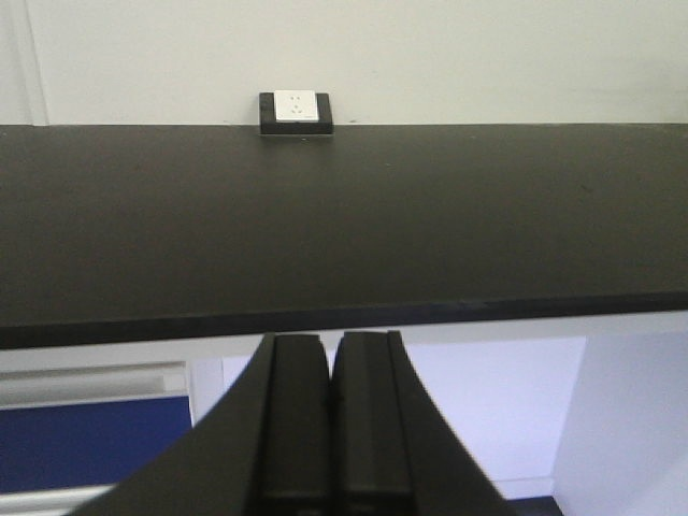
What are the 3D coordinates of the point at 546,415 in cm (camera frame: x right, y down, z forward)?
(43.6, 37.2, 109.7)

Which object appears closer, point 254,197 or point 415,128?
point 254,197

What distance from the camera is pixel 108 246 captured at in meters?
0.582

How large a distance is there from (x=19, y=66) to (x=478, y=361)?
3.438 ft

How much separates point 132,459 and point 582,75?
115.1 centimetres

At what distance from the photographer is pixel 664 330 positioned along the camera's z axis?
54.8 cm

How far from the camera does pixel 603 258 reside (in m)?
0.591

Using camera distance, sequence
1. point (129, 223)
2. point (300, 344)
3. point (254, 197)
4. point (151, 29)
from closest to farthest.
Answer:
point (300, 344) < point (129, 223) < point (254, 197) < point (151, 29)

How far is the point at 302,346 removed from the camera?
4.55 inches

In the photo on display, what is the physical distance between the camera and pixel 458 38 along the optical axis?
3.676ft

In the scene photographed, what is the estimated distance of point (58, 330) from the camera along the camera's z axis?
0.455 m

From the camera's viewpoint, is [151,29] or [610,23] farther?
[610,23]

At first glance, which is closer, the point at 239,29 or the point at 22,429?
the point at 22,429

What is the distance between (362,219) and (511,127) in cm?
65.0

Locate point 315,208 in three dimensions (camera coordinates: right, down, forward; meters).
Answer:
(-0.023, -0.034, 0.702)

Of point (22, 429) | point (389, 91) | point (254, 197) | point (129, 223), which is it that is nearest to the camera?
point (22, 429)

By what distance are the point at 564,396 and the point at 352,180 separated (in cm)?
65.8

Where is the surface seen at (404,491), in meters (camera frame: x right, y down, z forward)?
(0.010, 0.035, 0.072)

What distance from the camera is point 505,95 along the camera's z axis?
118.4cm

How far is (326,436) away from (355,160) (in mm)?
841

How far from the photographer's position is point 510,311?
0.515m

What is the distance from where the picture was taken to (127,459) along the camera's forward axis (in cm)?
56.1

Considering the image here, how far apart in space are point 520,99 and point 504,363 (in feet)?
1.909
